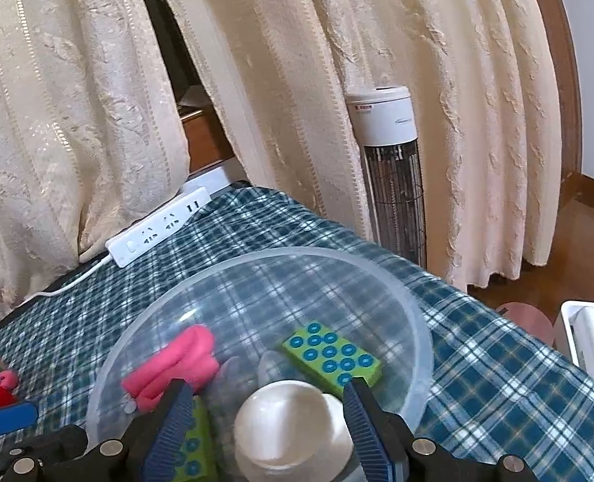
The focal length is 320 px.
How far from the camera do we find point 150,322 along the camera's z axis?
244mm

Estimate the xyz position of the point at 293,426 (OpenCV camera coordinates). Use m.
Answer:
(-0.001, 0.089, 0.137)

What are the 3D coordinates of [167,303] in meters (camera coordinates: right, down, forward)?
(-0.111, 0.051, 0.256)

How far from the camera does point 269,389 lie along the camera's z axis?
156 mm

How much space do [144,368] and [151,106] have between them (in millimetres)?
370

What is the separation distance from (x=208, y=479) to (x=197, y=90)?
2.046 ft

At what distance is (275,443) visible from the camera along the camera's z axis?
13.0 cm

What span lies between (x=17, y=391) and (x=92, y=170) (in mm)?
379

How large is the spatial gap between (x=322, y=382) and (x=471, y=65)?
922mm

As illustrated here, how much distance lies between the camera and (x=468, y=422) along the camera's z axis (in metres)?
0.131

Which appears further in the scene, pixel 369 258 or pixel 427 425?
pixel 369 258

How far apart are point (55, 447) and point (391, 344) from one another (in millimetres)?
208

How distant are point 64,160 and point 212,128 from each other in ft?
0.901

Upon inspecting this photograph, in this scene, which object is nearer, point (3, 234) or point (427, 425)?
point (427, 425)

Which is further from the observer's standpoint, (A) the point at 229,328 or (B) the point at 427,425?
(A) the point at 229,328

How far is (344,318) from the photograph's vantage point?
0.751 ft

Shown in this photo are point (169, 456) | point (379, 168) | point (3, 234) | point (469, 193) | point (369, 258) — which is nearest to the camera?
point (169, 456)

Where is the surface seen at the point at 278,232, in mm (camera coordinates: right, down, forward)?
(-21, -10, 374)

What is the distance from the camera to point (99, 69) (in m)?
0.335

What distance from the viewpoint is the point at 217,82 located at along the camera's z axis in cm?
50.7

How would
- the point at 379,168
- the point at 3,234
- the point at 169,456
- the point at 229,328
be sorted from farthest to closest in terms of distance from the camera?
1. the point at 379,168
2. the point at 3,234
3. the point at 229,328
4. the point at 169,456

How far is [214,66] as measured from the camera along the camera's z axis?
0.497 m

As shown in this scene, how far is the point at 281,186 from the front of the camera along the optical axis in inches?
24.61
